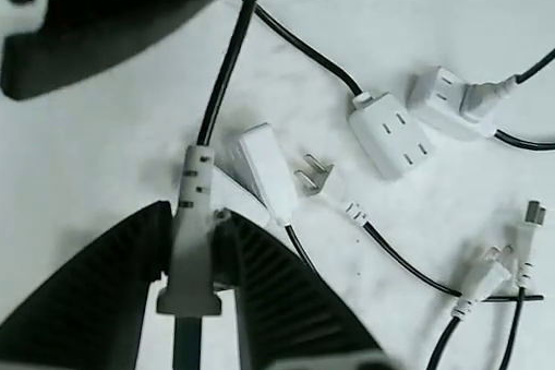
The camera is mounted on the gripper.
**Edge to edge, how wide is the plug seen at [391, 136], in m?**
0.032 meters

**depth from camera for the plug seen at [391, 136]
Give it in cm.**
28.9 centimeters

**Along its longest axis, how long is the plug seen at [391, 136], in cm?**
5.4 centimeters

